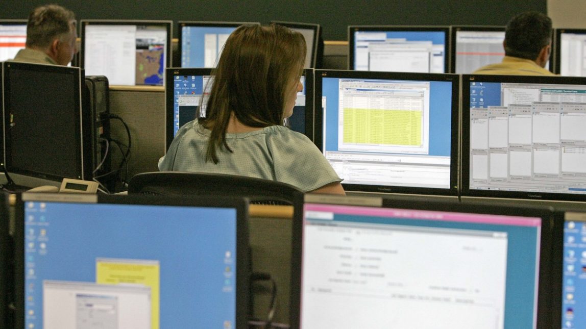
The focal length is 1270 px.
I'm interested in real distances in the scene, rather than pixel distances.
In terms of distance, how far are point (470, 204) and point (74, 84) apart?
2581mm

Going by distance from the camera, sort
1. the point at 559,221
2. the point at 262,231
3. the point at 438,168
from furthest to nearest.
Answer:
the point at 438,168
the point at 262,231
the point at 559,221

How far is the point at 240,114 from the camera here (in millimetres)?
3232

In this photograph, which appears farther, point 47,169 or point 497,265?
point 47,169

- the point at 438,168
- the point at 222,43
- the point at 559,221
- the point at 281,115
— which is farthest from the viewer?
the point at 222,43

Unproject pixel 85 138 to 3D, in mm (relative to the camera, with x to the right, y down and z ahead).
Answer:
(-682, -84, 4164)

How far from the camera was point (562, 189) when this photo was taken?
3857 millimetres

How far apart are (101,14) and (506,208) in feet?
30.8

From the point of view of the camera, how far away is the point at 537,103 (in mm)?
3791

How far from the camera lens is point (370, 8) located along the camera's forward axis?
10.2m

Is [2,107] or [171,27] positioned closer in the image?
[2,107]

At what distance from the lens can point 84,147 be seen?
4.17 meters

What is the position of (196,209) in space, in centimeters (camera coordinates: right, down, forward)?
(-14, 6, 177)

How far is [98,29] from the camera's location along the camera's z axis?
303 inches

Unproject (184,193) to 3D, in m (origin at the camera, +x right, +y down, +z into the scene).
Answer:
(-0.20, 0.05, 2.36)

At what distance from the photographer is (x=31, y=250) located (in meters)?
1.86

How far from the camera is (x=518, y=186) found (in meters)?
3.89

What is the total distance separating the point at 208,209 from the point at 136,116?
3387 mm

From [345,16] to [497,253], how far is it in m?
8.67

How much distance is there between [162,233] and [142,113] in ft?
10.9

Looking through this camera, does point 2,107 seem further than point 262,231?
Yes

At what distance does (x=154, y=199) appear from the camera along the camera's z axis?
1793 mm

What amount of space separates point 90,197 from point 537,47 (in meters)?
4.02
